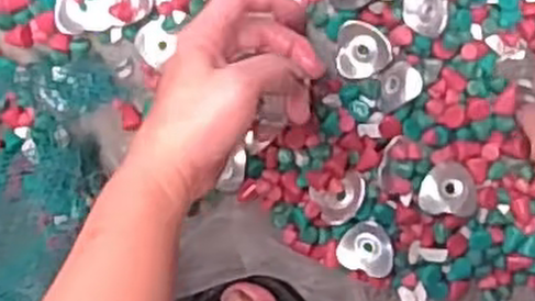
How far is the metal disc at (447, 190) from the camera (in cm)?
52.4
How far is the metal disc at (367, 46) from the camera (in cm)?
53.7
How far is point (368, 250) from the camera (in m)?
0.529
